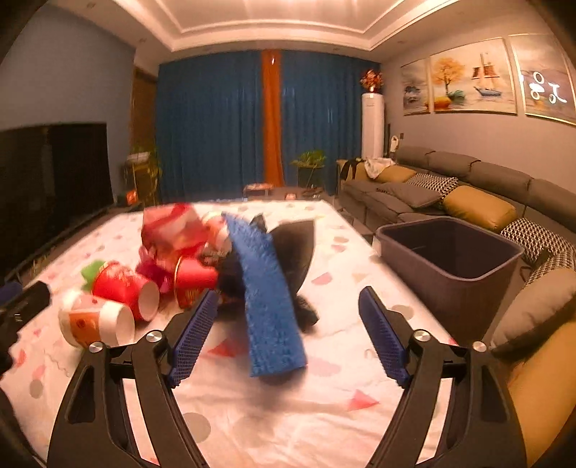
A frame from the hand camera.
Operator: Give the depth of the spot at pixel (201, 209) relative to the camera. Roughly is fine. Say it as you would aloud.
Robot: sixty-seven centimetres
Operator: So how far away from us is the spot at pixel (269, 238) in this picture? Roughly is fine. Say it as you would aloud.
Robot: twenty-four centimetres
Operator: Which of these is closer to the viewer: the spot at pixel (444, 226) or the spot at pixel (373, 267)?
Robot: the spot at pixel (373, 267)
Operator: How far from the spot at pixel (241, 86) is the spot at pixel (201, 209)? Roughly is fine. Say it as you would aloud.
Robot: three hundred four centimetres
